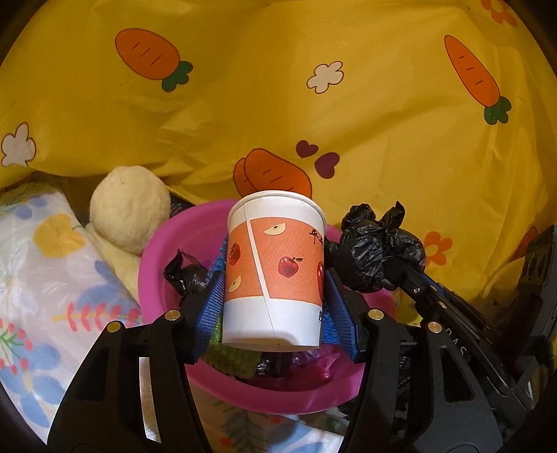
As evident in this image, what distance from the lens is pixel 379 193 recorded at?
333 millimetres

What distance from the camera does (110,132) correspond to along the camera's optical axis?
0.838 feet

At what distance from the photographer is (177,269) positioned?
0.530 ft

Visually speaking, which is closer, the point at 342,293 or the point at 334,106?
the point at 342,293

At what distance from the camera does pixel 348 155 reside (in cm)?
33.3

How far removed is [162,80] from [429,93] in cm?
44.9

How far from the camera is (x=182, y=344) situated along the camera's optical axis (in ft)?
0.209

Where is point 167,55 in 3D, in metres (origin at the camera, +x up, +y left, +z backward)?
(0.286, 0.186, -0.242)

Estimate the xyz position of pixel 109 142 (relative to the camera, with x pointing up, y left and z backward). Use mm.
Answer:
(136, 284, -261)

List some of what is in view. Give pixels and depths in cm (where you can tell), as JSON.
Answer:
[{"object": "pink bowl", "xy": [157, 265], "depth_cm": 14.6}, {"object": "cream plush toy", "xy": [129, 209], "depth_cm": 24.0}, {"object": "floral plastic pack", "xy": [42, 279]}, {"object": "green scrap", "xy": [230, 362]}, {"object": "yellow carrot-print cloth", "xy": [279, 105], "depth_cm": 32.6}, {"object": "paper cup", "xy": [275, 275], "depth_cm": 9.6}]

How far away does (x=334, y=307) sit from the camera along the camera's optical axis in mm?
95

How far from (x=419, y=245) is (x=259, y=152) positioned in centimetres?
29.5

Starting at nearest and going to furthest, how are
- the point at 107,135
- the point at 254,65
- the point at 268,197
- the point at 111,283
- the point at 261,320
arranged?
the point at 261,320 < the point at 268,197 < the point at 111,283 < the point at 107,135 < the point at 254,65

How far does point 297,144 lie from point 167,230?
24.5cm

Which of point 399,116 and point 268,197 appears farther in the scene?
point 399,116

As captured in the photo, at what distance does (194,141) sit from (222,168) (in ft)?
0.294

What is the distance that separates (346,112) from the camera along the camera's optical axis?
28.7 cm

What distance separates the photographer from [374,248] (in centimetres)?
14.9
